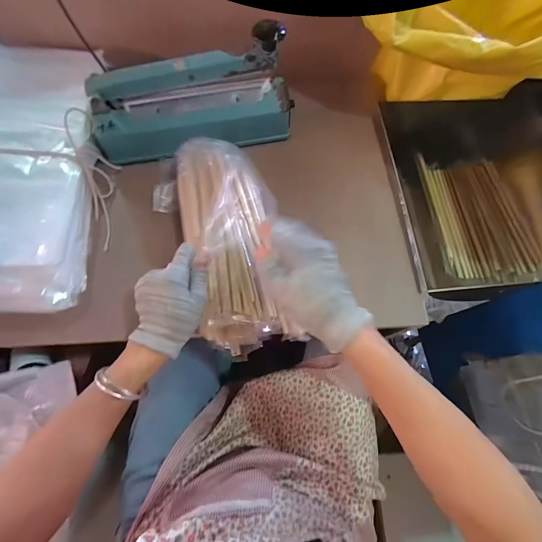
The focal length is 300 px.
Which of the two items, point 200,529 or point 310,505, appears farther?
point 310,505

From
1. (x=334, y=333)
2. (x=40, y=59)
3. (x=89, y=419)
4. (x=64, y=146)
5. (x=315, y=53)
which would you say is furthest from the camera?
(x=315, y=53)

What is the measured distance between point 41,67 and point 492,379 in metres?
0.960

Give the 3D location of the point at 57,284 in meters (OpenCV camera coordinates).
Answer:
(-0.285, 0.018, 0.403)

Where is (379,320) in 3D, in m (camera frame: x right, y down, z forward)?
(0.168, 0.078, 0.469)

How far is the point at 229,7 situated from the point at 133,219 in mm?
380

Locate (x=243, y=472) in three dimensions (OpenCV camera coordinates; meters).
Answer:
(-0.037, 0.271, 0.406)

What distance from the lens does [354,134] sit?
65.5 centimetres

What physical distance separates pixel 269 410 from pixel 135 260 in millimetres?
319

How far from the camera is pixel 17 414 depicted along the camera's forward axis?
0.291 meters

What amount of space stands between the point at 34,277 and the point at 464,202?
0.734 metres

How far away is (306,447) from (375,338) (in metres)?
0.272

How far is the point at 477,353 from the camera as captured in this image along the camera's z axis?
0.573m

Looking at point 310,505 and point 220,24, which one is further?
point 220,24

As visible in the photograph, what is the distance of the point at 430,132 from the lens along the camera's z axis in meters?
0.634

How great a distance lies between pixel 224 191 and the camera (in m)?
0.418

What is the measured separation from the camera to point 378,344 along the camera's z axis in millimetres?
265

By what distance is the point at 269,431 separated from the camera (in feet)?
1.597

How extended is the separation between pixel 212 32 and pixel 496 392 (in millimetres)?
794

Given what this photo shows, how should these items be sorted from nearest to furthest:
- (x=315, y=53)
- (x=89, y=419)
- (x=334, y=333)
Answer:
1. (x=334, y=333)
2. (x=89, y=419)
3. (x=315, y=53)

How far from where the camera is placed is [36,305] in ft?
1.301

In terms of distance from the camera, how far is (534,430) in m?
0.469

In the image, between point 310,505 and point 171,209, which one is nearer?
point 310,505
